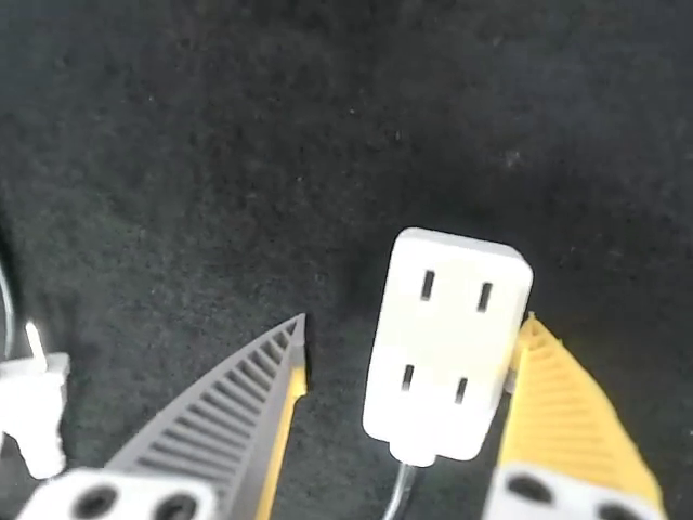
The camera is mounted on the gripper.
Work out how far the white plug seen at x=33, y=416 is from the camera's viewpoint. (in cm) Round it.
15 centimetres
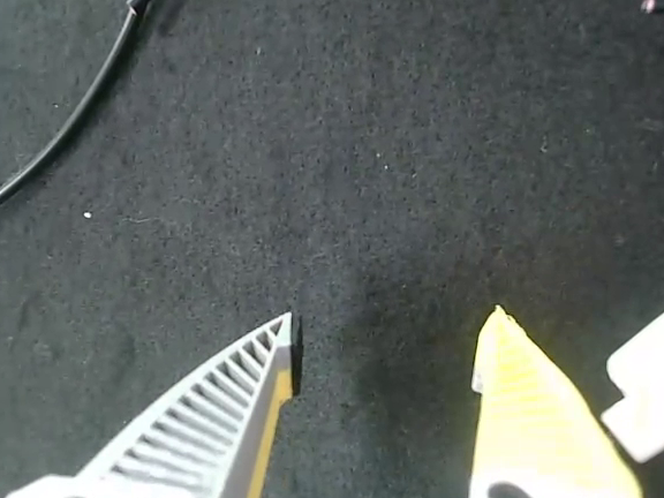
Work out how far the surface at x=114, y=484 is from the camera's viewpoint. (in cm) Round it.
8 centimetres
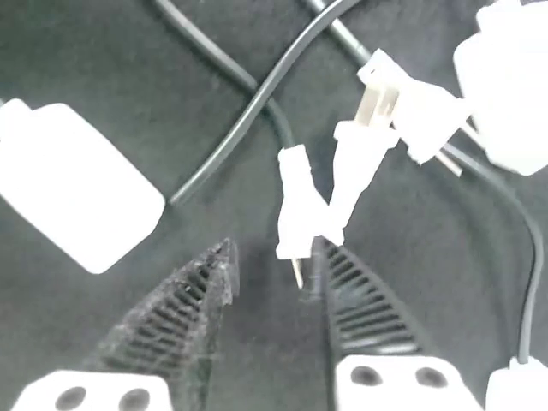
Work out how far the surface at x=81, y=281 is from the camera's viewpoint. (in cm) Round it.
15 centimetres
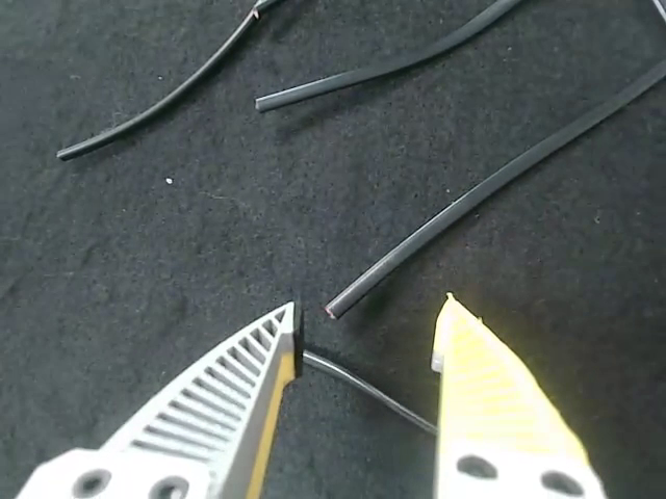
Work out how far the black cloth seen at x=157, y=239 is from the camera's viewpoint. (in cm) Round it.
16 centimetres
